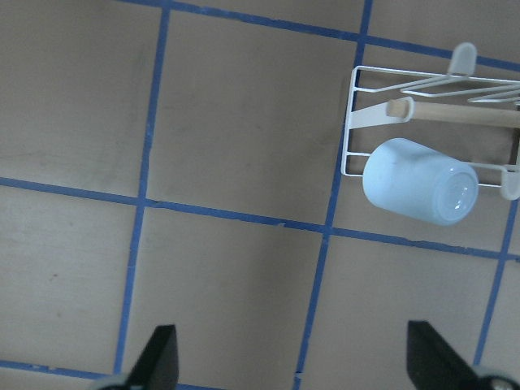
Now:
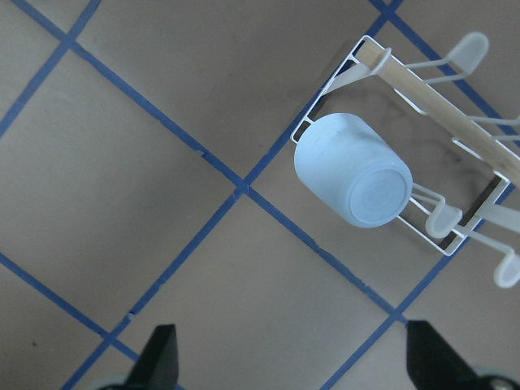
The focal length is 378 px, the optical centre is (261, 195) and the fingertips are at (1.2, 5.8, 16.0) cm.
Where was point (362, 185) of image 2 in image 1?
[441, 195]
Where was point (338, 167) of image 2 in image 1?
[414, 191]
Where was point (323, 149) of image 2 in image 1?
[391, 181]
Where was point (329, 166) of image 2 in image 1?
[406, 193]
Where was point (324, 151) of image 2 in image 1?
[393, 183]
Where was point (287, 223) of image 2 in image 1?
[377, 238]
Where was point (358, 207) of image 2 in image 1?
[445, 211]
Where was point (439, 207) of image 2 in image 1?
[504, 177]
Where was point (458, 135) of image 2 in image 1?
[491, 123]
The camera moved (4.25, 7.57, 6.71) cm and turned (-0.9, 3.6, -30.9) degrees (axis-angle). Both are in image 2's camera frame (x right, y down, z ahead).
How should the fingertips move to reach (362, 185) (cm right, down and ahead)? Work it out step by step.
Same point in image 1: (441, 195)
Lens distortion: small
Corrected for the turn = (441, 195) rotated by (0.9, -3.6, 30.9) degrees = (390, 273)
Disparity in y = 273 − 185 = 88 px
Pixels from centre = 273 − 195 = 78 px
Depth = (focal length × move down − pixels from centre × move ahead) ÷ disparity = (378 × 7.57 − 78 × 6.71) ÷ 88 = (2861.46 − 523.38) ÷ 88 = 2338.08 ÷ 88 = 26.6 cm
Right of the camera = (x − centre x) × depth ÷ focal length = (362 − 261) × 26.6 ÷ 378 = 7.1 cm
Down from the camera = (y − centre y) × depth ÷ focal length = (185 − 195) × 26.6 ÷ 378 = -0.7 cm
Offset = (right, down, depth) − fingertips = (7.1, -0.7, 26.6) − (1.2, 5.8, 16.0) = (5.9, -6.5, 10.6) cm
Between the fingers? no
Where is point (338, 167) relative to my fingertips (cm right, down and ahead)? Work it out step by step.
Same point in image 1: (414, 191)
Lens distortion: small
Corrected for the turn = (414, 191) rotated by (0.9, -3.6, 30.9) degrees = (370, 257)
Disparity in y = 257 − 167 = 90 px
Pixels from centre = 257 − 195 = 62 px
Depth = (focal length × move down − pixels from centre × move ahead) ÷ disparity = (378 × 7.57 − 62 × 6.71) ÷ 90 = (2861.46 − 416.02) ÷ 90 = 2445.44 ÷ 90 = 27.2 cm
Right of the camera = (x − centre x) × depth ÷ focal length = (338 − 261) × 27.2 ÷ 378 = 5.5 cm
Down from the camera = (y − centre y) × depth ÷ focal length = (167 − 195) × 27.2 ÷ 378 = -2.0 cm
Offset = (right, down, depth) − fingertips = (5.5, -2.0, 27.2) − (1.2, 5.8, 16.0) = (4.3, -7.8, 11.2) cm
Between the fingers? no
